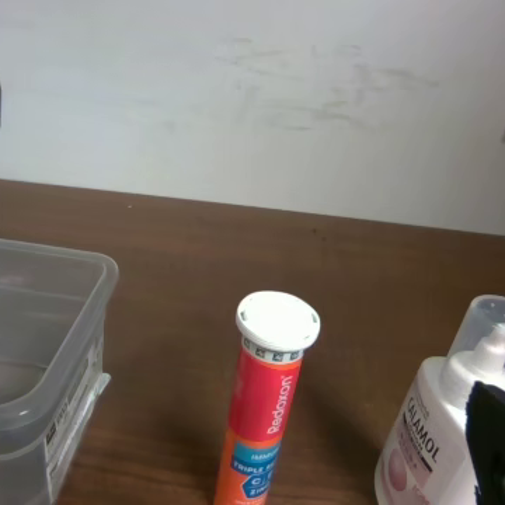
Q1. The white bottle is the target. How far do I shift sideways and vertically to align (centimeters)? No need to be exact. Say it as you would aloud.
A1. right ten centimetres; down eleven centimetres

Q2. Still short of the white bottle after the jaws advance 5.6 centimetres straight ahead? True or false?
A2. true

